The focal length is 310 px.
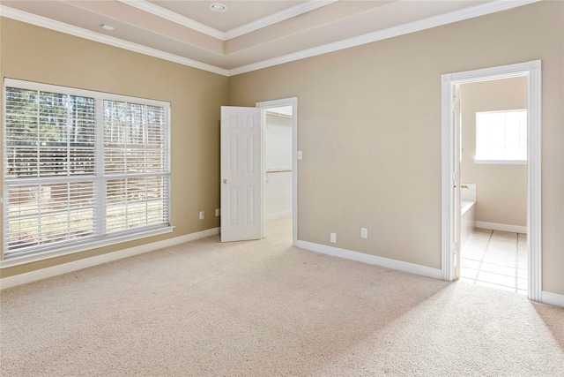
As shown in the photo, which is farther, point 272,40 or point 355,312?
point 272,40

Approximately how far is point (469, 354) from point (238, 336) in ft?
4.96

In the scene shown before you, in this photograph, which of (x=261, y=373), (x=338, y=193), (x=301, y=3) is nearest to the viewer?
(x=261, y=373)

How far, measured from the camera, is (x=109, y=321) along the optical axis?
2396mm

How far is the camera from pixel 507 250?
169 inches

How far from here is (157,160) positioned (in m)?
4.30

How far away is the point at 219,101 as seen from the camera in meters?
5.05

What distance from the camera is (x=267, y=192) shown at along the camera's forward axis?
650cm

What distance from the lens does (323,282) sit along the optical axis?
3184mm

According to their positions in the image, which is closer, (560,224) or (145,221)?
(560,224)

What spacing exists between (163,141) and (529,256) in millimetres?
4311

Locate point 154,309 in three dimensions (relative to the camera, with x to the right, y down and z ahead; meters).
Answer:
(-1.06, 1.00, 2.61)

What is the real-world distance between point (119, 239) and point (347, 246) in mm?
2840

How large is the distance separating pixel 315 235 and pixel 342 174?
92cm

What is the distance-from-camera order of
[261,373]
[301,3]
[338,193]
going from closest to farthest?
1. [261,373]
2. [301,3]
3. [338,193]

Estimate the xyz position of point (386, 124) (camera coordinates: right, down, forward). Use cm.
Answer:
(118, -73, 354)

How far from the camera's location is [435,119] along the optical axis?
321 centimetres

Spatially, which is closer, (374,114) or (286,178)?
(374,114)

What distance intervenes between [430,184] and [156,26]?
3.45 metres

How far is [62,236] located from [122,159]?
1.08 meters

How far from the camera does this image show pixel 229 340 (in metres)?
2.15

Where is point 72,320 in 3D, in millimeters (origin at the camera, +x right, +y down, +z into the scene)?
(-1606, 1014, 2408)

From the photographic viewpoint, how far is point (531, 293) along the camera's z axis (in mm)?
2748
